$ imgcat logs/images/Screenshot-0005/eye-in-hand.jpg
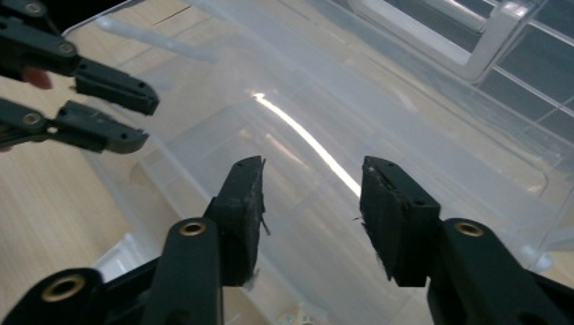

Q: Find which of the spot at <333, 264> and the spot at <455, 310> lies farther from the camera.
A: The spot at <333, 264> is the more distant one.
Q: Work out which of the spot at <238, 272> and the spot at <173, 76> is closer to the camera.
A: The nearer one is the spot at <238, 272>.
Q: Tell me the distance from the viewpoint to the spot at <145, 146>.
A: 35.3 cm from the camera.
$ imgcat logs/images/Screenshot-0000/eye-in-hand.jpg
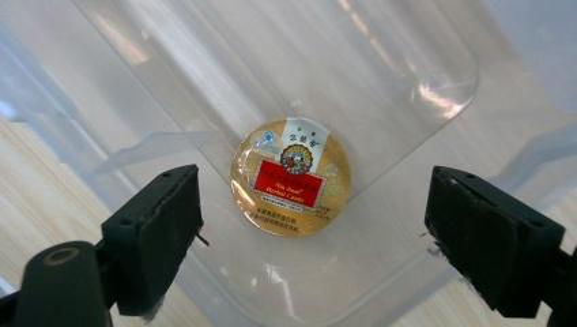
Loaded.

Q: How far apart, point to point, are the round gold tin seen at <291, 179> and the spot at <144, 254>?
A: Estimated: 11.0 cm.
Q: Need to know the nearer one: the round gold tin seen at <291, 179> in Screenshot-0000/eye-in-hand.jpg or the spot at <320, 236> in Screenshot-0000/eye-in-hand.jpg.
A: That would be the round gold tin seen at <291, 179> in Screenshot-0000/eye-in-hand.jpg.
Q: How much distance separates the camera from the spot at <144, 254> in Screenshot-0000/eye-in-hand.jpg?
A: Around 6.5 cm.
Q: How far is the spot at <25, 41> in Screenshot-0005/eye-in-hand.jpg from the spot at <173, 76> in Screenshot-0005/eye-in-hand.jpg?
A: My estimate is 28.6 cm.
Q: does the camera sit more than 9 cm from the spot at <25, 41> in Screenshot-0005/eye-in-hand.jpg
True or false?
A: True.
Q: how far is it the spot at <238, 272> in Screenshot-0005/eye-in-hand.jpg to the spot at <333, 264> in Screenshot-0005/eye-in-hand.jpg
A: Approximately 24.2 cm.
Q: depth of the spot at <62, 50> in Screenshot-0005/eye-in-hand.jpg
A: It's 14.5 cm away.
